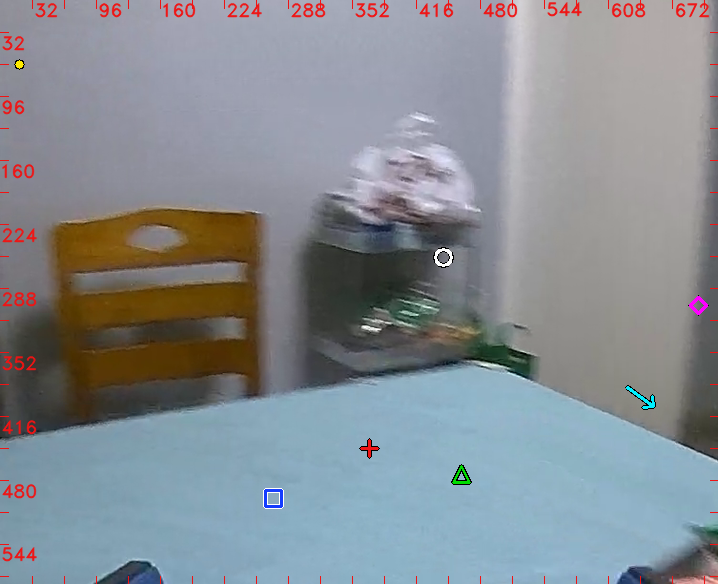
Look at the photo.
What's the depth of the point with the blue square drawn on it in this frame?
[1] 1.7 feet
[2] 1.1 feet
[1] 1.7 feet
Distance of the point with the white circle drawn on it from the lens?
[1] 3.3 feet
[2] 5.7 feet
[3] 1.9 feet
[2] 5.7 feet
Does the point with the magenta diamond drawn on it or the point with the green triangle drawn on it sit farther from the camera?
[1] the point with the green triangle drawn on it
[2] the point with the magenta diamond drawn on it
[2] the point with the magenta diamond drawn on it
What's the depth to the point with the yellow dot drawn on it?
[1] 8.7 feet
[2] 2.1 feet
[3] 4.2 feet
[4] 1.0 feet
[3] 4.2 feet
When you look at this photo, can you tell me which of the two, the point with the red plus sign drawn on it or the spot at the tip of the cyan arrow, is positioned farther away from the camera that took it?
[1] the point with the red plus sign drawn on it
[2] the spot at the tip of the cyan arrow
[2] the spot at the tip of the cyan arrow
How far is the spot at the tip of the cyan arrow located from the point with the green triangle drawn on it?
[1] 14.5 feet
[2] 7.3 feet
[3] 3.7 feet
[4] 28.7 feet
[2] 7.3 feet
